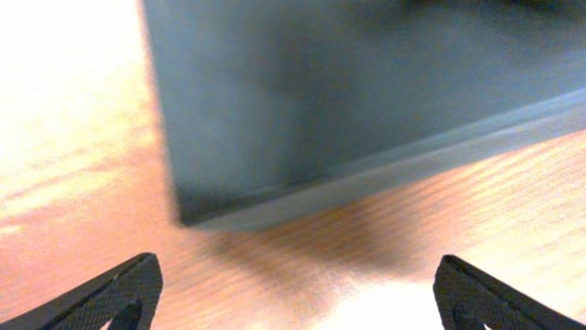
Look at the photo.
- Find the distance between the spot at pixel (x=490, y=301) and the camera.
- 6.7 centimetres
- Find the distance between the spot at pixel (x=245, y=302) and the camera.
- 16.8 centimetres
- Find the distance between the spot at pixel (x=423, y=235) and the camera.
- 16.2 centimetres
- Find the distance between the spot at pixel (x=18, y=65) and the camera.
- 23.1 centimetres
- Find the distance between the spot at pixel (x=90, y=181) and the camera.
- 20.0 centimetres
- Find the distance between the spot at pixel (x=5, y=181) and the camera.
- 21.0 centimetres
- what is distance of the spot at pixel (x=86, y=124) to the camera
- 21.0 centimetres
